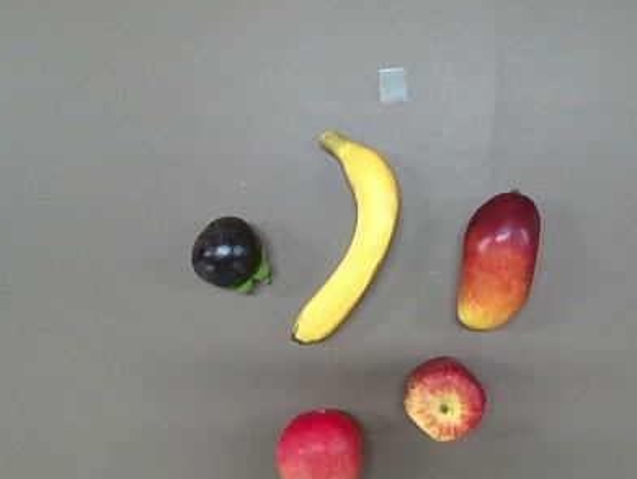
### How wide must the gripper open to fit around the apple? Reply in plain English.
That'd be about 7.0 centimetres.

### distance camera the yellow banana
Reply in plain English.
Maybe 54.8 centimetres.

### At what distance from the camera does the apple appear? Reply in plain English.
I'd estimate 53.3 centimetres.

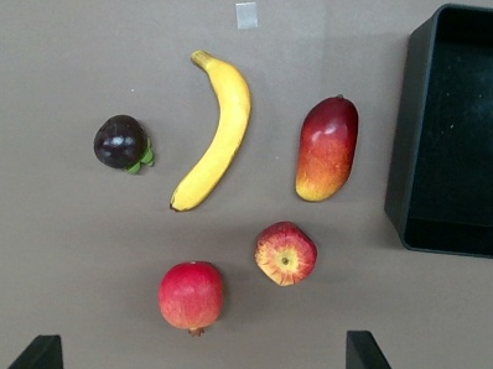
### distance camera the banana
Reply in plain English.
Maybe 54.3 centimetres.

### At what distance from the camera does the apple appear? Reply in plain English.
I'd estimate 53.2 centimetres.

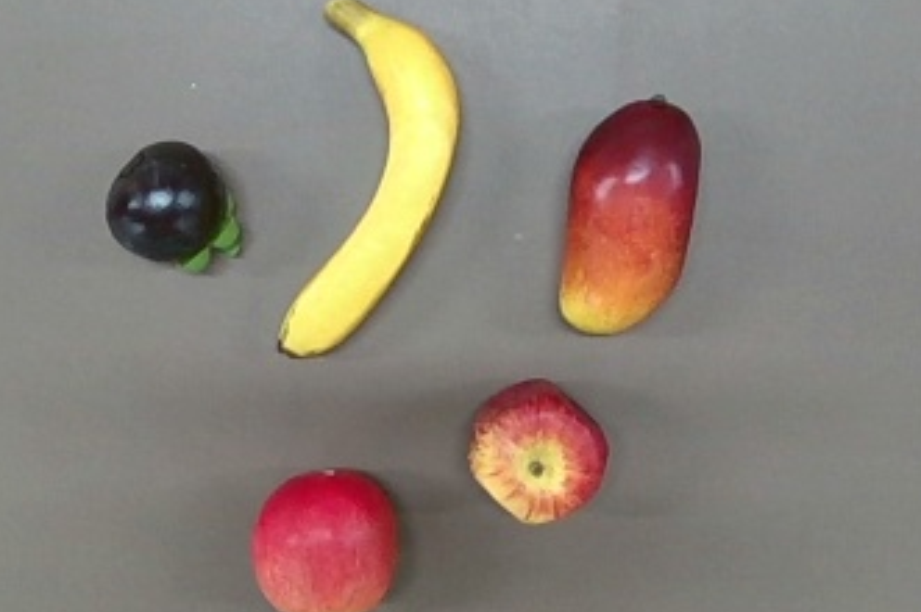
### distance camera the banana
Reply in plain English.
Maybe 54.8 centimetres.

### At what distance from the camera does the apple appear? Reply in plain English.
I'd estimate 53.2 centimetres.

